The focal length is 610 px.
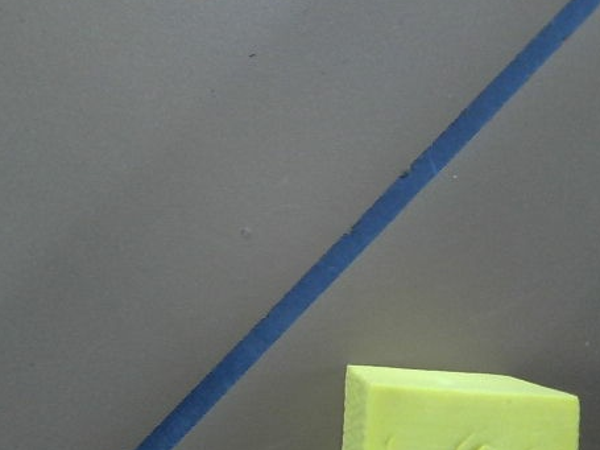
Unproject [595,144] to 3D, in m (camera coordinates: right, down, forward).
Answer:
(0.117, -0.032, 0.247)

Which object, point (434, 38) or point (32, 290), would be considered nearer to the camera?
point (32, 290)

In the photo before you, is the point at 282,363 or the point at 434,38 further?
the point at 434,38

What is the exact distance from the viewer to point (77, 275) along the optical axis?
23.1cm

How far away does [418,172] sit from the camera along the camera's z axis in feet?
0.79

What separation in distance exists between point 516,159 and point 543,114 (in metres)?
0.02

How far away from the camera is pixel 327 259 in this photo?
0.23 meters

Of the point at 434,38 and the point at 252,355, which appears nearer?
the point at 252,355

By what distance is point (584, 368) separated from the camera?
0.766 feet

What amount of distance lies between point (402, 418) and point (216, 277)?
3.64 inches

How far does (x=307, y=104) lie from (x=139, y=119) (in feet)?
0.22

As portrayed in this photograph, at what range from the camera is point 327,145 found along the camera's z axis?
0.794 ft

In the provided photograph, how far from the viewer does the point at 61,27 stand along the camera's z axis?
0.24 meters

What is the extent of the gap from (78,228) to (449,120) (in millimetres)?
150

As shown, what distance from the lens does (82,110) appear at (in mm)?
240

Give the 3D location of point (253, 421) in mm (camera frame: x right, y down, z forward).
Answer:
(-17, 73, 226)

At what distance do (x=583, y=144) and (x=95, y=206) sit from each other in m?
0.19

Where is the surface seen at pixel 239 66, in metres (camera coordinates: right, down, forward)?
(-0.024, -0.062, 0.245)

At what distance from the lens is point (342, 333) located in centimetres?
23.2

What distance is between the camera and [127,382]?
22.5cm

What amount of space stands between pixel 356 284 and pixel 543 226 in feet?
0.25
